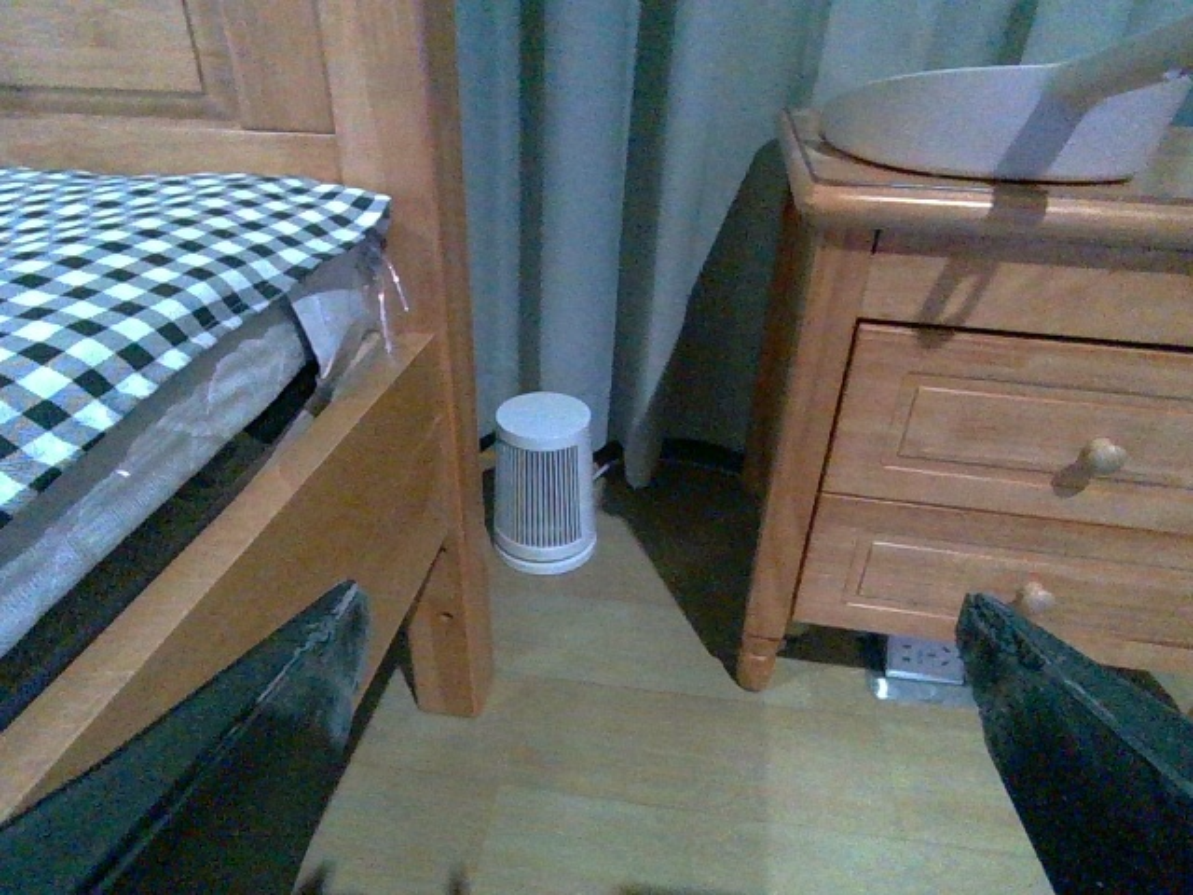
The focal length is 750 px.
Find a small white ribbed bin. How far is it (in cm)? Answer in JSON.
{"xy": [545, 523], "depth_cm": 91.0}
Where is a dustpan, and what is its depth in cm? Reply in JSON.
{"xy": [1091, 116], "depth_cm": 46.6}
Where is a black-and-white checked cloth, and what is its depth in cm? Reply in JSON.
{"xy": [125, 271], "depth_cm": 29.8}
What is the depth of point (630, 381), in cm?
98.5
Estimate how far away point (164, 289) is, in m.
0.30
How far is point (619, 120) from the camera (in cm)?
81.5
